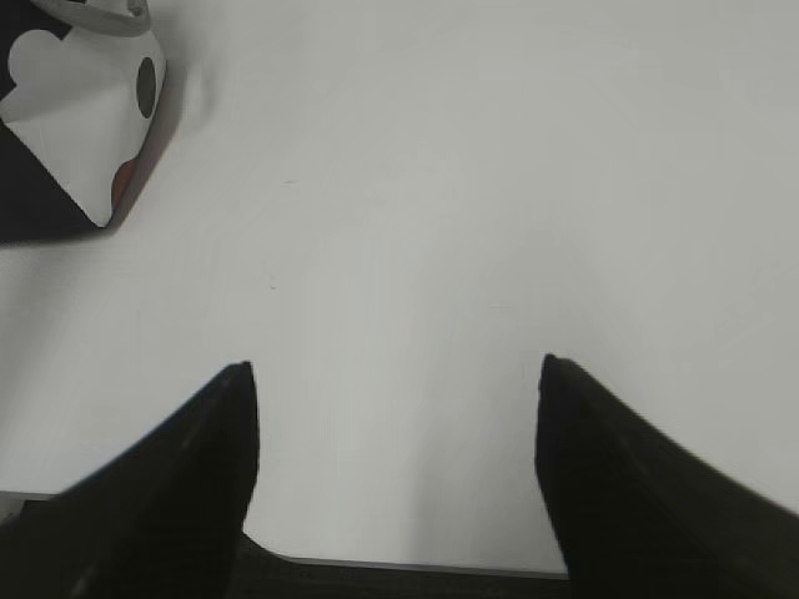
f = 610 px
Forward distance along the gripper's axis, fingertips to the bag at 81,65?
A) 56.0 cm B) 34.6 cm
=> B) 34.6 cm
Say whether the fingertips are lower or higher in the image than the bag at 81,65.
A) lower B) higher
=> A) lower
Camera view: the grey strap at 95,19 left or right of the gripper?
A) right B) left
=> B) left
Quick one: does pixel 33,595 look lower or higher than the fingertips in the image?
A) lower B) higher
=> A) lower
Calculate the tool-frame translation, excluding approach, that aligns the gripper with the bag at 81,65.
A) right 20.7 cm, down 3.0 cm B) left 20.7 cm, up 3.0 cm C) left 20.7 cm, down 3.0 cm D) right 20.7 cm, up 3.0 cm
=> B) left 20.7 cm, up 3.0 cm
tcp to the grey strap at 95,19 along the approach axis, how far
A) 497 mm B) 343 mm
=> B) 343 mm
